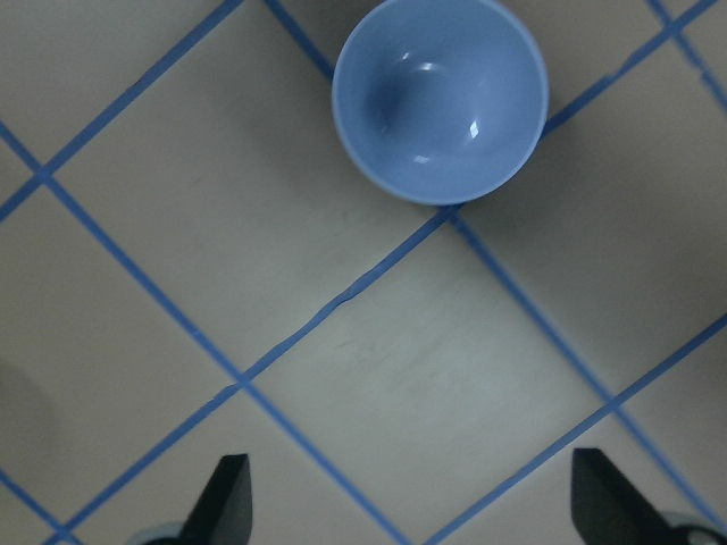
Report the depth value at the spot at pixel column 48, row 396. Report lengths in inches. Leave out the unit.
18.5

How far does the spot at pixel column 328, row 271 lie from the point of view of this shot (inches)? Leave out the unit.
17.9

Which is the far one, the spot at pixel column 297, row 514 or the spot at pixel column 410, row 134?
spot at pixel column 297, row 514

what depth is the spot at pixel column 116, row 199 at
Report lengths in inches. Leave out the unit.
17.4

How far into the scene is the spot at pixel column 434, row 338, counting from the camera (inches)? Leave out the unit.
18.5

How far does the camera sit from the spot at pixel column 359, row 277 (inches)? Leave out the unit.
18.0

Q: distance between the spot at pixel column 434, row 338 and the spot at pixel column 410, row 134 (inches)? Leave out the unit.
7.0

